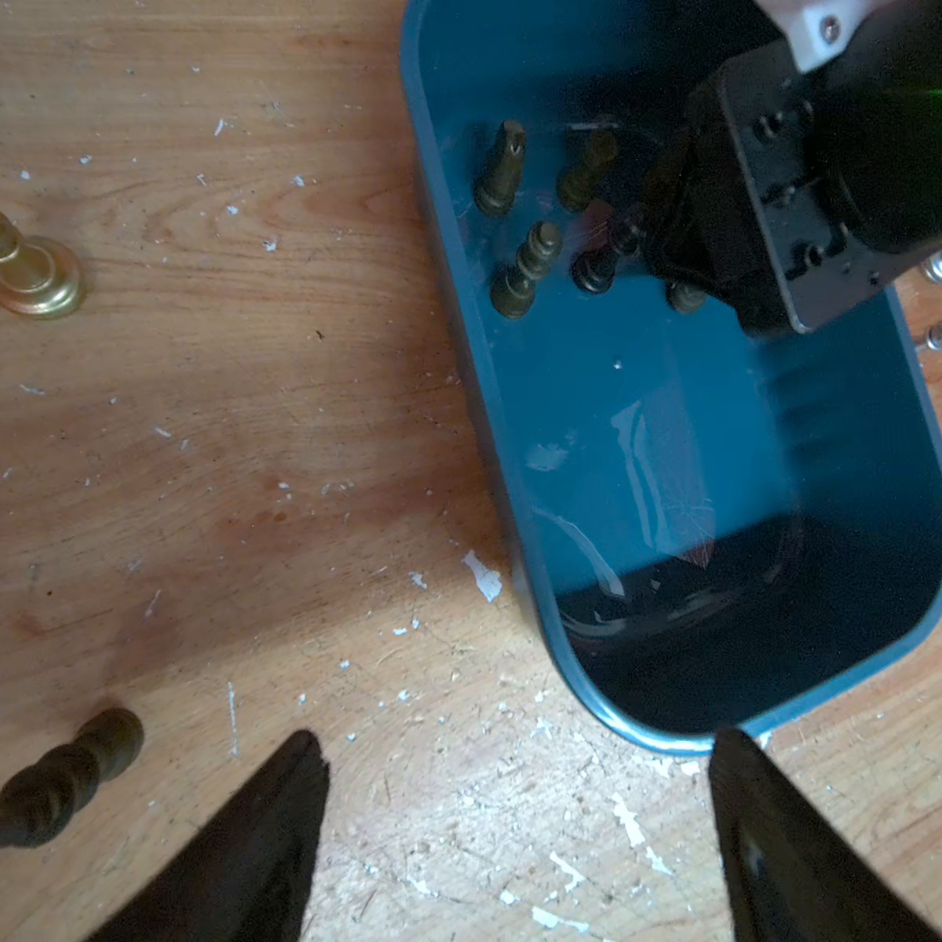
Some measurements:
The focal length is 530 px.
[request] The gold pawn near 34,279, left of the hand or right of it?
[A] left [B] right
[reply] [A]
[request] what's the forward distance to the gold pawn near 34,279 from the fingertips along the tool axis
[A] 11 centimeters [B] 6 centimeters
[reply] [A]
[request] Robot, how far up or down in your own frame do you need to shift to line up with the gold pawn near 34,279?
[A] down 6 centimeters [B] up 6 centimeters
[reply] [B]
